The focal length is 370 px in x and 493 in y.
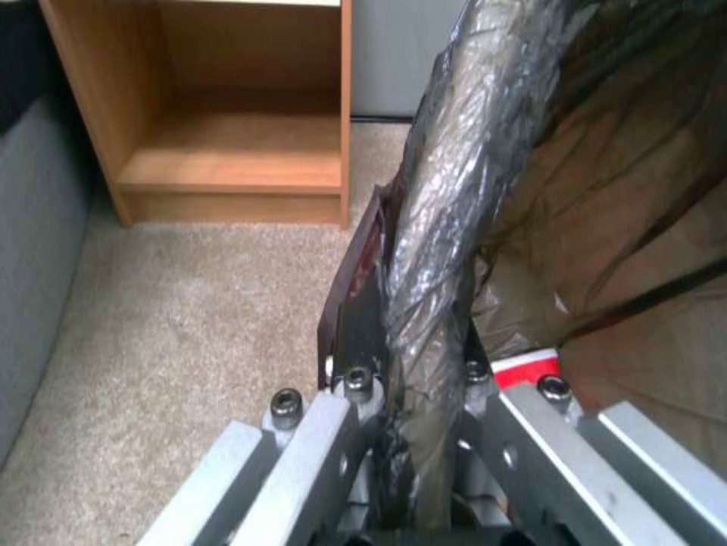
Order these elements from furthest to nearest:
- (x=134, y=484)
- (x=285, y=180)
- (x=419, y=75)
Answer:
(x=419, y=75) > (x=285, y=180) > (x=134, y=484)

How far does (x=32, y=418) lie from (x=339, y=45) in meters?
0.711

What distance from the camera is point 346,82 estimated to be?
531mm

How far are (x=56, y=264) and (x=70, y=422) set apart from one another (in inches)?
6.69

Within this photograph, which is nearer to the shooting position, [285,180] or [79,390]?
[79,390]

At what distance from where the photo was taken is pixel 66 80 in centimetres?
55.8

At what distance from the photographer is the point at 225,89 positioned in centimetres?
83.4

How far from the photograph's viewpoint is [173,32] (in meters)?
0.774

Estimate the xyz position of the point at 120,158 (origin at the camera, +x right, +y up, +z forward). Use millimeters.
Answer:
(-411, 153, 629)

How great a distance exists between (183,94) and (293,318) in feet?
1.675

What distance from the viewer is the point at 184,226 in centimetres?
67.0

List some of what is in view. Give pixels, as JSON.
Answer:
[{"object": "dark bag liner", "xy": [446, 197]}]

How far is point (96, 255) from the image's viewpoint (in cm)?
60.6

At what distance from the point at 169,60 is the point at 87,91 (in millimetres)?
291

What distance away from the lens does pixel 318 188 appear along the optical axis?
64.8cm

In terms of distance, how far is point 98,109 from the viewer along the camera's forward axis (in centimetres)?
57.3

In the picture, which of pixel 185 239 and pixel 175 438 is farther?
pixel 185 239

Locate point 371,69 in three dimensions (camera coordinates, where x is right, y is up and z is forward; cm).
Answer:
(2.0, 35.4, 84.2)
